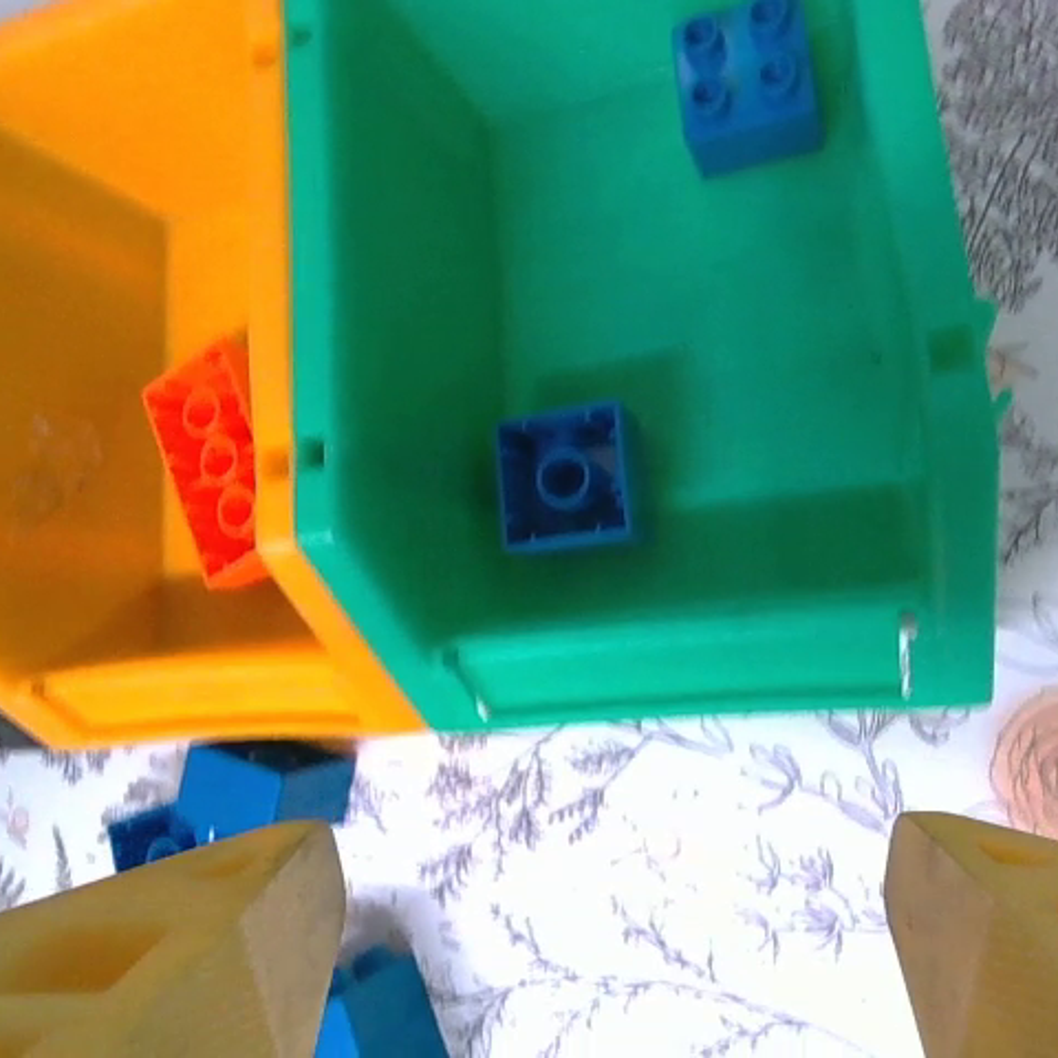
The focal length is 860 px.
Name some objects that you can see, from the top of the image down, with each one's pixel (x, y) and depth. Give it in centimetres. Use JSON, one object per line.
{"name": "blue toy brick", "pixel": [748, 89], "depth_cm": 20.2}
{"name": "green plastic bin", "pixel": [501, 208], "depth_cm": 24.1}
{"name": "red toy brick", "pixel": [197, 411], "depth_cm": 24.4}
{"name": "blue toy brick", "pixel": [565, 477], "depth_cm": 20.7}
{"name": "blue toy brick", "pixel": [228, 790], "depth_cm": 21.8}
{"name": "blue toy brick", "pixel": [380, 1006], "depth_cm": 21.1}

